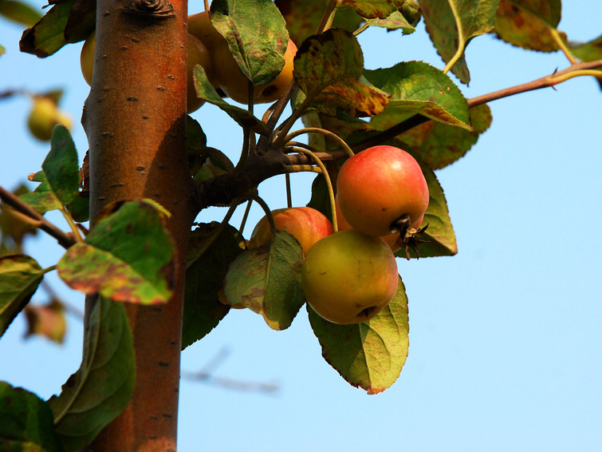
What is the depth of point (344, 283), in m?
1.631
